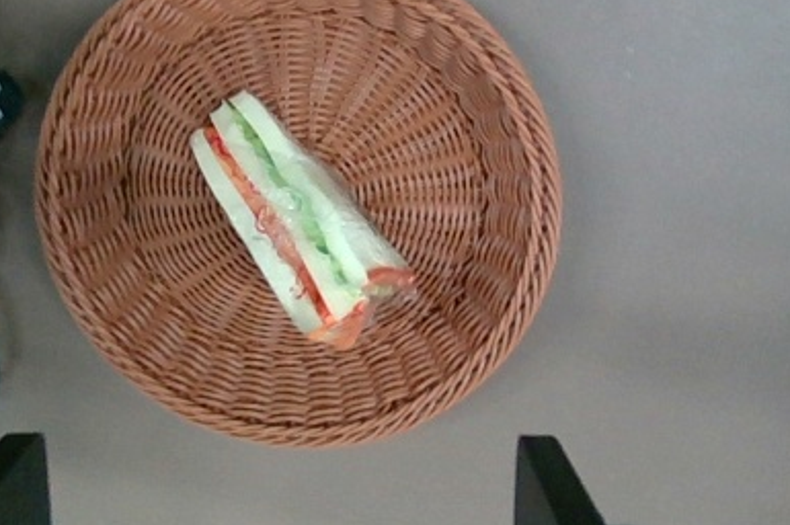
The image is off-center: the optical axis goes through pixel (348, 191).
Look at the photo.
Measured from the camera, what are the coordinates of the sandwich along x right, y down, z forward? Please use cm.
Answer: (-2.4, 1.2, 40.2)
